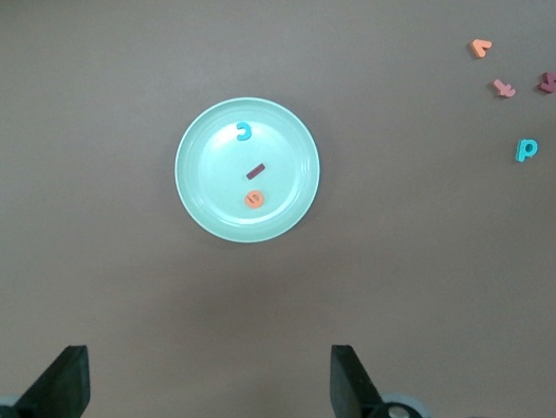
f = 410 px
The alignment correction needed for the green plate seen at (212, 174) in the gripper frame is 0.9 inches left and 2.4 inches up.
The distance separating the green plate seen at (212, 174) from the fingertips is 16.7 inches.
